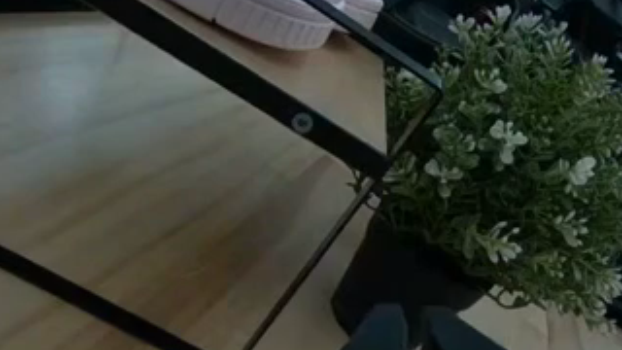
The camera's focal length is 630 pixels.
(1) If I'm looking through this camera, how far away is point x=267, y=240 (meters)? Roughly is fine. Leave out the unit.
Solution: 0.45
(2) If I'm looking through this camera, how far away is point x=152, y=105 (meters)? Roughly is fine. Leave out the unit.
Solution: 0.53
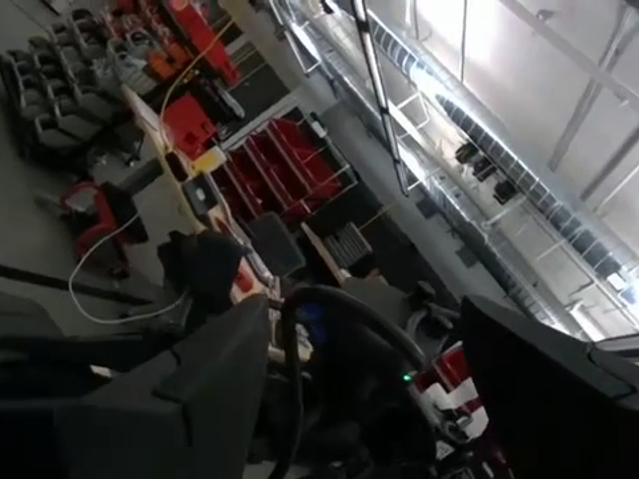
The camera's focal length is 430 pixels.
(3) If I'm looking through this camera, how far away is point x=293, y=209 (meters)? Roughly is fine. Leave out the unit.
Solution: 4.51
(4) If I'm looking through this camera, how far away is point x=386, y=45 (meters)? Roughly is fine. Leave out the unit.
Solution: 3.90
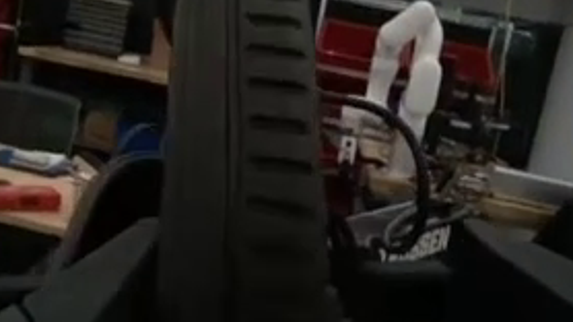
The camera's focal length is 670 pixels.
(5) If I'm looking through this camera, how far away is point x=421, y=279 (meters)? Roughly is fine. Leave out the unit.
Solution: 0.28
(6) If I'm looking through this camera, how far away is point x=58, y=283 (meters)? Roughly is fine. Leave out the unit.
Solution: 0.08
